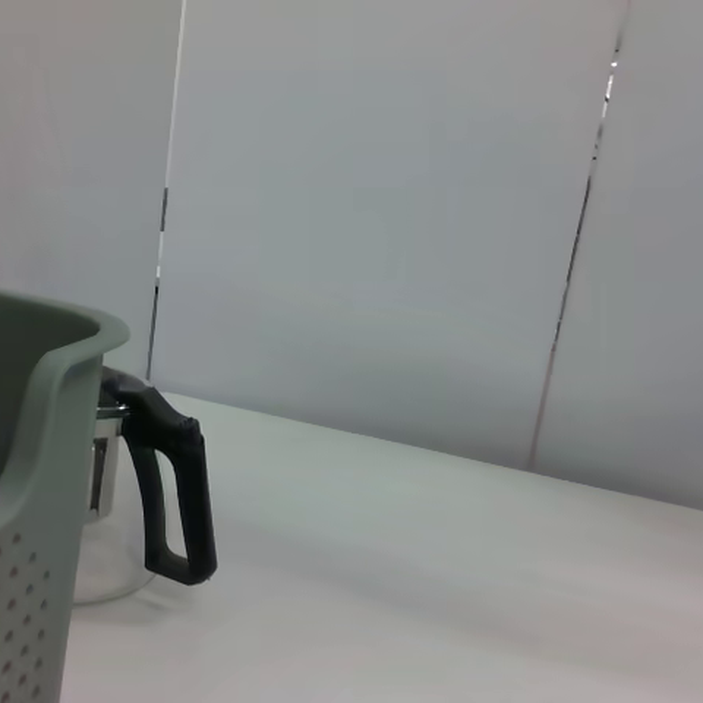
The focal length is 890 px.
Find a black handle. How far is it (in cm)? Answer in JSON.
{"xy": [179, 492], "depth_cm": 48.6}
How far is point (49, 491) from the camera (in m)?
0.27
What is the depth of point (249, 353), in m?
0.89
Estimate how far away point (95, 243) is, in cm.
76.7
